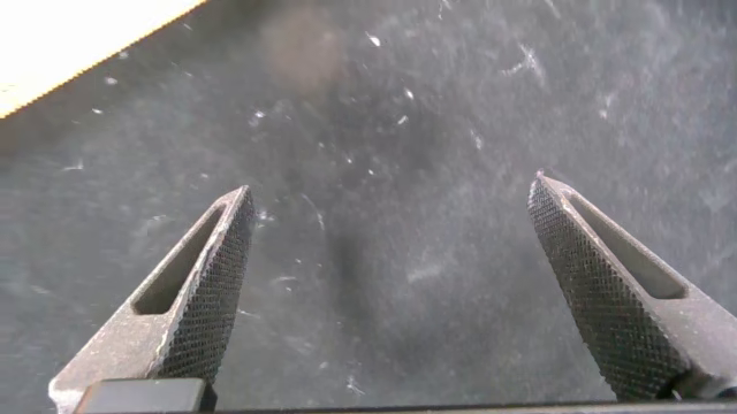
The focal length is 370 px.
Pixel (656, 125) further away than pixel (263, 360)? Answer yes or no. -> yes
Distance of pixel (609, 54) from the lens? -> Maybe 23 centimetres.
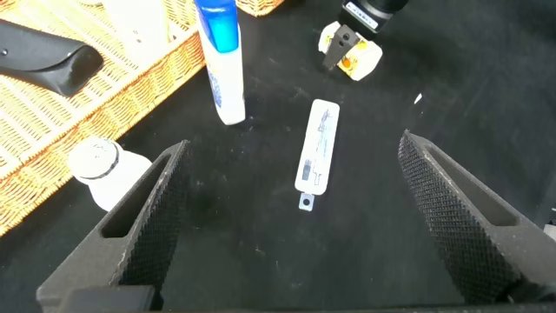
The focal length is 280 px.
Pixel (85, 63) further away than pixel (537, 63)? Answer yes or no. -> no
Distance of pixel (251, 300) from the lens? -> Maybe 27 centimetres.
